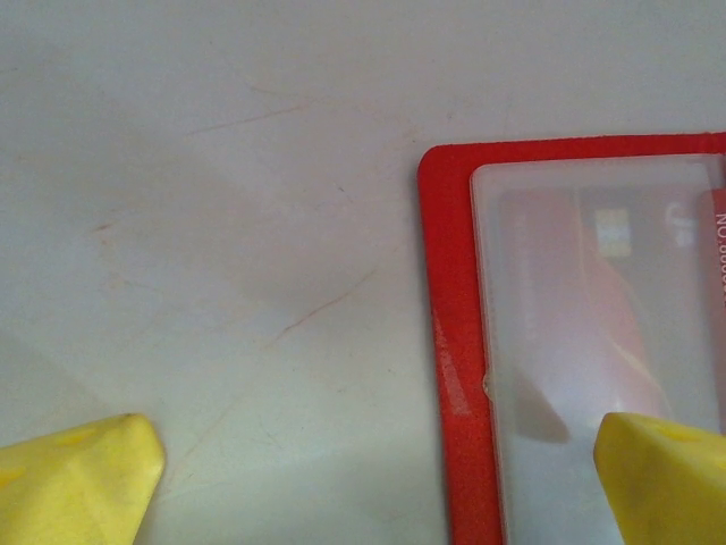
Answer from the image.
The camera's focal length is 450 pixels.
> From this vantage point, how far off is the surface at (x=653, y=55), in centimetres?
11.2
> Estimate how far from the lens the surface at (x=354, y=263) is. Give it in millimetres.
100
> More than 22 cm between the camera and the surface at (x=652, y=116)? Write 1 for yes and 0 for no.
0
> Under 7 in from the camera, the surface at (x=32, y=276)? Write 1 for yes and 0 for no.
1
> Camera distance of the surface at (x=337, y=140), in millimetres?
102
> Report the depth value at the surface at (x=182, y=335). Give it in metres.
0.095
